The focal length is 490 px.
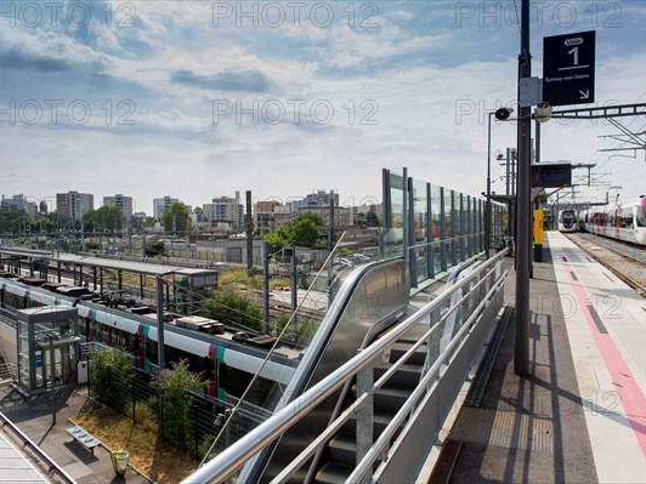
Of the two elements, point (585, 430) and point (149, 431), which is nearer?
point (585, 430)

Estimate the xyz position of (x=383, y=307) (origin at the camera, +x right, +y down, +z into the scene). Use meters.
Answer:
(0.78, 0.85, 6.40)

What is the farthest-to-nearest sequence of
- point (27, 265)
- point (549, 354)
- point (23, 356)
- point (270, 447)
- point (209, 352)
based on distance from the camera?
point (27, 265) → point (23, 356) → point (209, 352) → point (549, 354) → point (270, 447)

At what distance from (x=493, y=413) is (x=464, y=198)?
12073mm

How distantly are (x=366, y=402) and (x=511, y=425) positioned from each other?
2.86m

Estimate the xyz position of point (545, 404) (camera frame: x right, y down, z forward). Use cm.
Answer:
(235, 172, 517)

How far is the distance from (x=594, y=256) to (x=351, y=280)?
24.1 meters

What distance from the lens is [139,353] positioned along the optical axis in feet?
56.4

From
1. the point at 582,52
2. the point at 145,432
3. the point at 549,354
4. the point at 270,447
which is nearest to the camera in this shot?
the point at 270,447

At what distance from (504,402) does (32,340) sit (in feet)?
59.1

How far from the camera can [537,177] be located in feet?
39.7

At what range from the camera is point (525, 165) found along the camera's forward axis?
6339 mm

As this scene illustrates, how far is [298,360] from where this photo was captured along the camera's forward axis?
4.58 metres

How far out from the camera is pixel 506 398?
535cm

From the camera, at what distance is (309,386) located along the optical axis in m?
4.50

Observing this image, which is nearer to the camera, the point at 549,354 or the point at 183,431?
the point at 549,354

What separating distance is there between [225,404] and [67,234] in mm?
29863

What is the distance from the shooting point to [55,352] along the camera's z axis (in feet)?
63.0

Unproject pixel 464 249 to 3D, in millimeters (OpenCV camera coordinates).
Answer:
(4646, 242, 16140)

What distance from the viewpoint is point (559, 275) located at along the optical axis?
54.9 ft

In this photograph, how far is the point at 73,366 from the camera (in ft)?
64.6

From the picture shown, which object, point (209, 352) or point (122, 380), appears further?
point (122, 380)

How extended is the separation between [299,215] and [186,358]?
6591 centimetres
